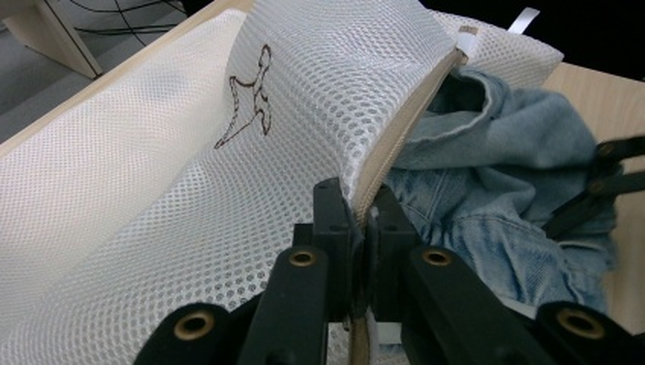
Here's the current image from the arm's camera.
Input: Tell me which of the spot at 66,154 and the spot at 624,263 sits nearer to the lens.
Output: The spot at 624,263
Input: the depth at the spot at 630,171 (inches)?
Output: Roughly 11.0 inches
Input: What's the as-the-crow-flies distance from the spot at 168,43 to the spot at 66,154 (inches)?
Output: Roughly 7.5 inches
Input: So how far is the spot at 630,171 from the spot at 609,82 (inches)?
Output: Roughly 4.7 inches
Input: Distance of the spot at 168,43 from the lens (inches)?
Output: Roughly 16.4 inches
